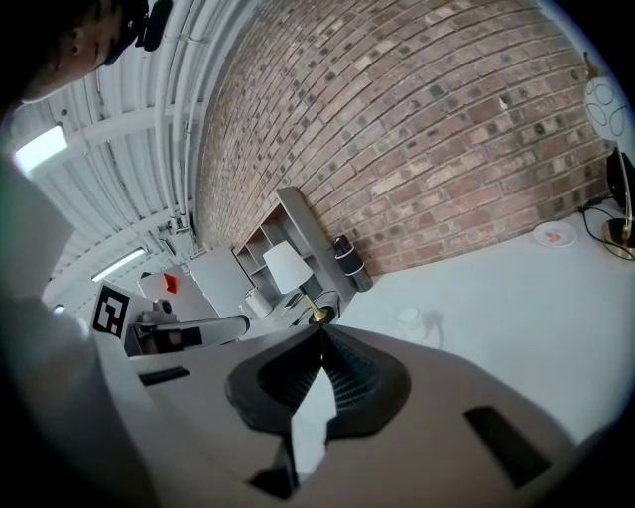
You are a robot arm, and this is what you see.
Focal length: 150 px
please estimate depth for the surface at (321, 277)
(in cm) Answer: 90.7cm
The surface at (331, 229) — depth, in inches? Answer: 28.2in
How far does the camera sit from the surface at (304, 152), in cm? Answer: 59.7cm
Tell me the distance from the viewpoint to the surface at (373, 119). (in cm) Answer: 39.1cm
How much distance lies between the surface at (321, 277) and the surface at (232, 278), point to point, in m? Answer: 1.142m
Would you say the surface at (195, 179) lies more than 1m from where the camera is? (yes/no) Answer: Yes
